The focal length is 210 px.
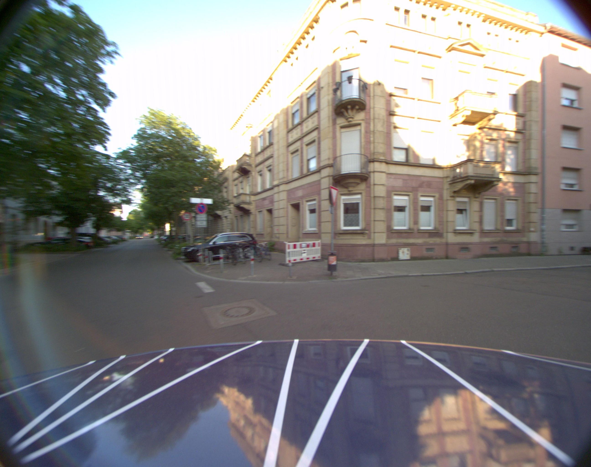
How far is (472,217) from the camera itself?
38.8 feet

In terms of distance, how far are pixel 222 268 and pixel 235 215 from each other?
1436 cm

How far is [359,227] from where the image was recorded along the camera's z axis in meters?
10.7

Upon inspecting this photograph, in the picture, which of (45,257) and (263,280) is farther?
(45,257)

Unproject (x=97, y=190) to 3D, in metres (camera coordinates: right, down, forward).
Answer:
(-20.15, -4.57, 21.02)

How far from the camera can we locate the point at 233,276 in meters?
8.31

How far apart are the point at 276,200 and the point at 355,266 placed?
27.0 feet

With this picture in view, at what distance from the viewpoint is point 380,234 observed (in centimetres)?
1048

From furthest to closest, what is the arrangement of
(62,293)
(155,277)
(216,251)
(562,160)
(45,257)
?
(45,257) > (562,160) > (216,251) > (155,277) > (62,293)

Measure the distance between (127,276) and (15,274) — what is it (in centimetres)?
587

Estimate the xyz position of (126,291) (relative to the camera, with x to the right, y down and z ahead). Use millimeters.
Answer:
(-5202, 1710, 6339)

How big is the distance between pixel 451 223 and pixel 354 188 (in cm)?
598

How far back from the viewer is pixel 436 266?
1016cm

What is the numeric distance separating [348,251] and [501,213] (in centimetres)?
1018

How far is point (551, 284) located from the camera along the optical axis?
6.90 m

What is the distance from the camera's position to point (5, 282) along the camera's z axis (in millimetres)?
7940

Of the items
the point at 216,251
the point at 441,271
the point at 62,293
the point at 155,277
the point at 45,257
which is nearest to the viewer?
the point at 62,293

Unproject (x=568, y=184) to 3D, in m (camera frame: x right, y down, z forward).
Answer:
(18.29, -3.47, 13.96)

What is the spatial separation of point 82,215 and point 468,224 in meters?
34.9

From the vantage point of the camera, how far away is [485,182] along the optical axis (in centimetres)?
1060

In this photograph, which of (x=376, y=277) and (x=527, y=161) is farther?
(x=527, y=161)

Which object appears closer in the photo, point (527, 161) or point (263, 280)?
point (263, 280)

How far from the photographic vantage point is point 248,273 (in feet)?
28.8
